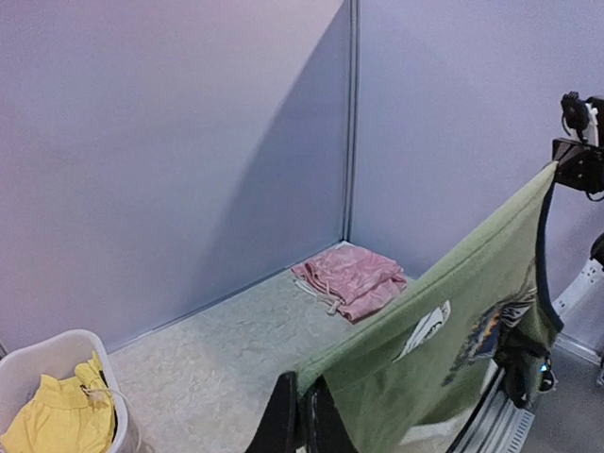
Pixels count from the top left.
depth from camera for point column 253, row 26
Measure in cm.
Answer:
The distance from the camera to point column 253, row 26 is 70.9 cm.
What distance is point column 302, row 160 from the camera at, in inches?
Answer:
The estimated depth of point column 302, row 160 from the camera is 38.9 in.
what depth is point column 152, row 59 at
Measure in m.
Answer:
The distance from the camera to point column 152, row 59 is 0.583 m.
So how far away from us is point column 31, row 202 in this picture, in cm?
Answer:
The depth of point column 31, row 202 is 49.9 cm.
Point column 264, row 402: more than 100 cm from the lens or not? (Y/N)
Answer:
N
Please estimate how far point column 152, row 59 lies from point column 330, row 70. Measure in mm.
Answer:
Point column 330, row 70 lies at a distance from point column 152, row 59 of about 560 mm.
